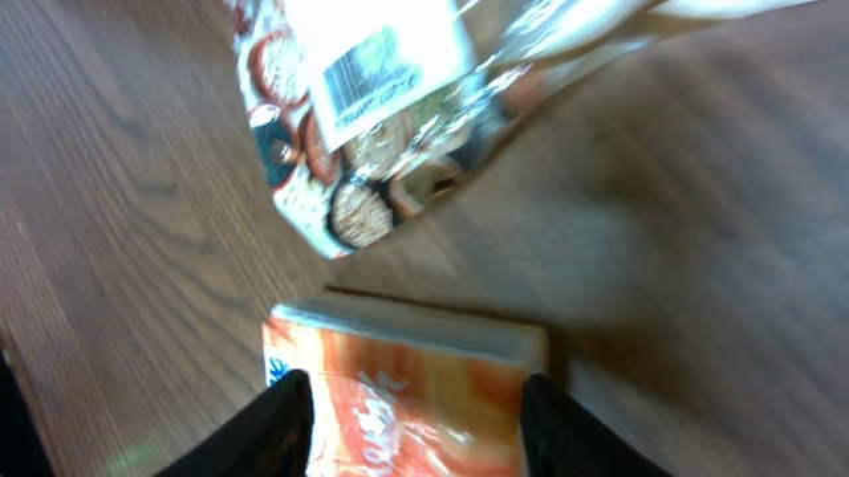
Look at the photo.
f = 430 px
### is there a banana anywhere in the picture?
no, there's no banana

### Need depth of the bag at column 385, row 80 from the camera. Answer in cm.
9.3 cm

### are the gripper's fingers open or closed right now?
the gripper is open, with its two fingers spread apart.

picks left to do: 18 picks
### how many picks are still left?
there are 18 picks left to do.

### How far left or right of the fingertips is the bag at column 385, row 80, in cm?
left: 0.8 cm

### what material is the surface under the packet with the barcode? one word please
wood

### Compute the up-down displacement of the bag at column 385, row 80 from the gripper's pointing axis in the gripper's own frame. Answer in cm.
up: 6.3 cm

